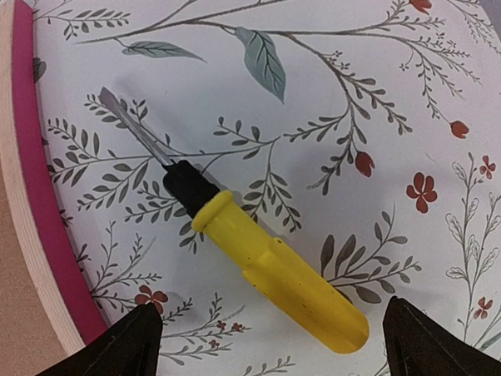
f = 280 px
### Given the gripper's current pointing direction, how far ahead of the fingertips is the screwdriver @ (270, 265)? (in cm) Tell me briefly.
I'd say 1.2 centimetres.

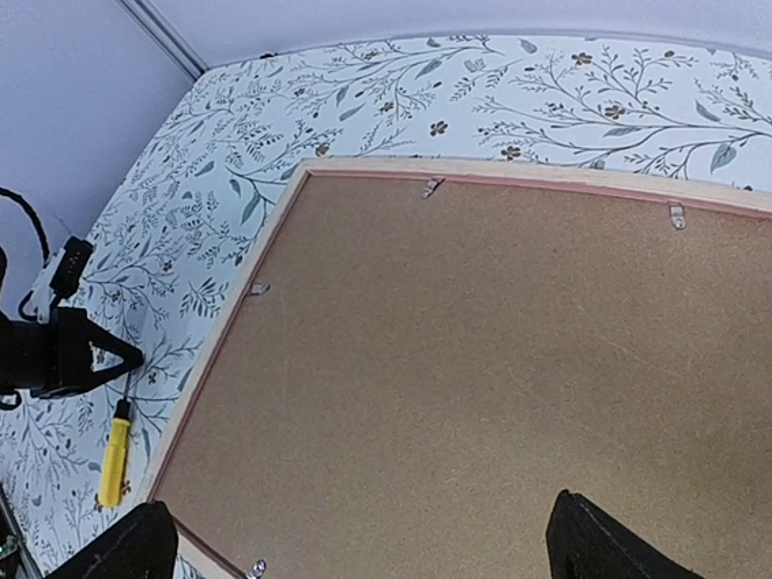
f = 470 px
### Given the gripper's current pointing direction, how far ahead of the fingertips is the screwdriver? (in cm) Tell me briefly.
I'd say 20.5 centimetres.

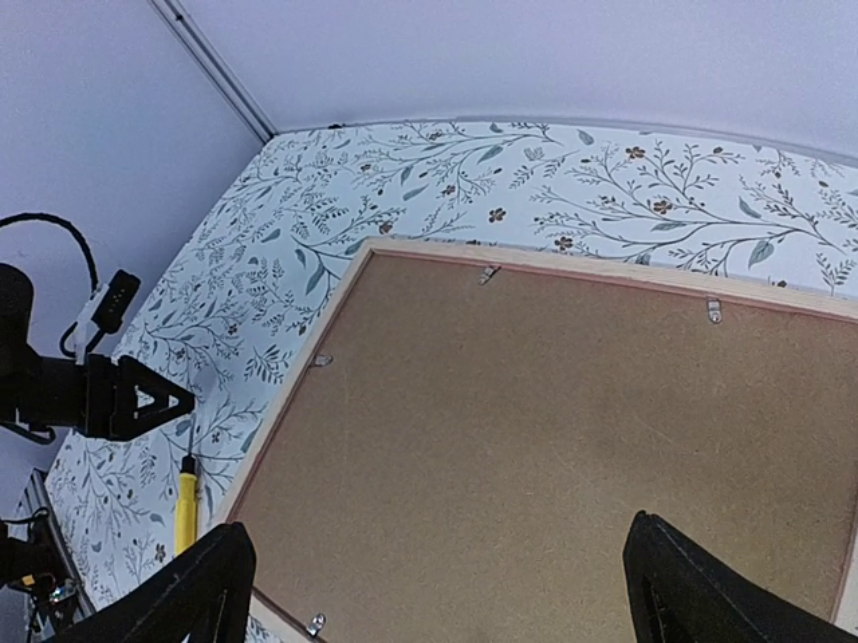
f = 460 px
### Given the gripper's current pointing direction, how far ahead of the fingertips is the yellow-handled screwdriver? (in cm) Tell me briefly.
I'd say 18.1 centimetres.

